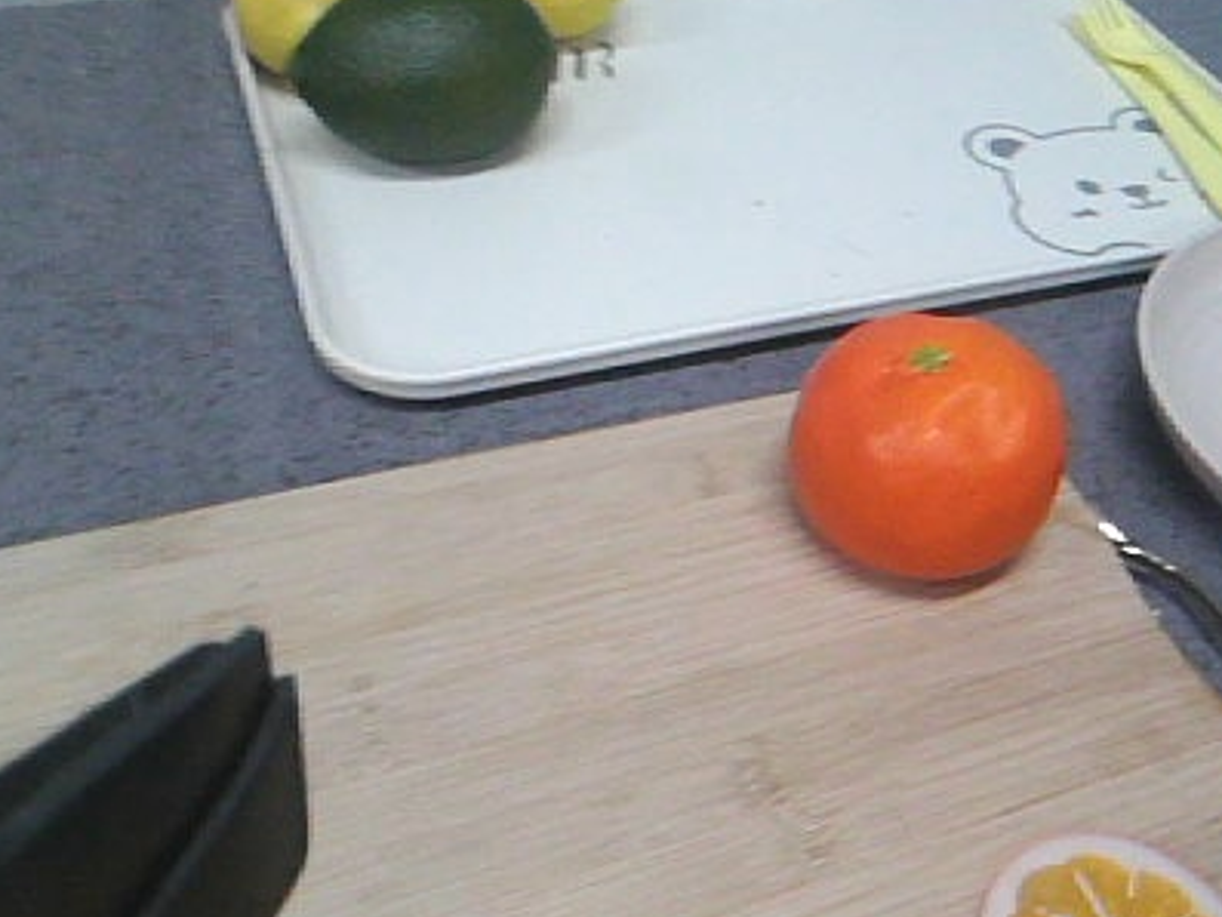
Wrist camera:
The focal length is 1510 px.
For it to be horizontally centred in the picture, the orange at (931,438) would have to travel to the left.
The way the tray at (807,136) must go, vertically in the frame, to land at the wooden cutting board at (678,792) is down.
The vertical direction in the picture that takes the wooden cutting board at (678,792) to the orange at (931,438) is up.
The orange at (931,438), compared to the wooden cutting board at (678,792), appears on the right side in the image.
Pushing the wooden cutting board at (678,792) to the tray at (807,136) moves it, in depth from the camera, farther
Pushing the orange at (931,438) to the tray at (807,136) moves it, in depth from the camera, farther
